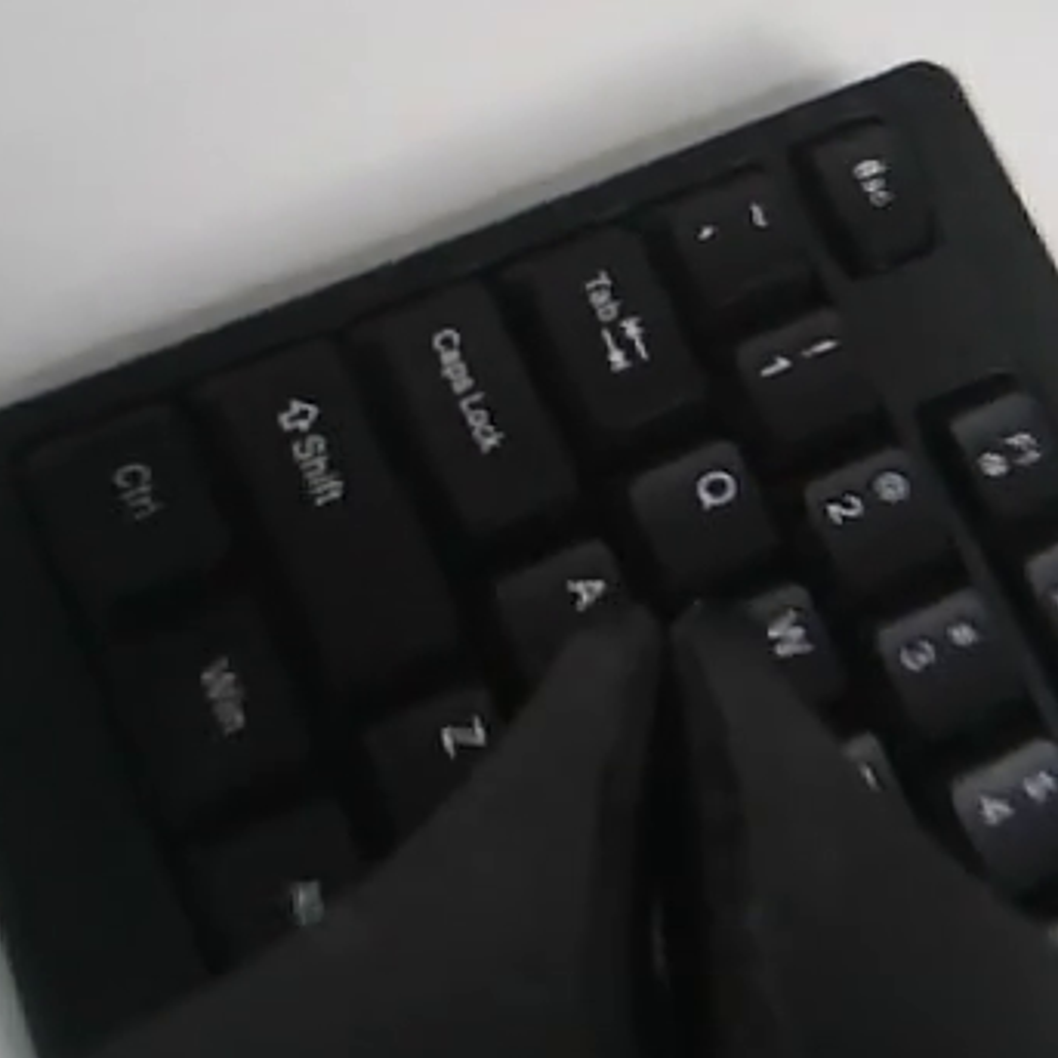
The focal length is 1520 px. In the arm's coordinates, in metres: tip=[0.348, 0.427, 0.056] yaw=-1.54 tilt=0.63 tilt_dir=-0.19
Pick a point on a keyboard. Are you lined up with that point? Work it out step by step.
Keyboard: at (245, 587)
Spot straight below the gripper: (555, 787)
Gap right in the picture ≈ -0.037 m
Gap up in the picture ≈ 0.021 m
Picture right, in the arm's axes = (cos(yaw), sin(yaw)) = (cos(-1.54), sin(-1.54)) = (0.031, -1.000)
Picture up, in the arm's axes = (-sin(yaw), cos(yaw)) = (1.000, 0.031)
Move = gap right · picture right + gap up · picture up = -0.037 · (0.031, -1.000) + 0.021 · (1.000, 0.031) = (0.020, 0.038) m
New position = tip + move = (0.348, 0.427) + (0.020, 0.038) = (0.368, 0.465) m
Distance to move = √(0.020² + 0.038²) = 0.043 m
Lined up (within 0.02 m)? 0.043 ≥ 0.02, so no
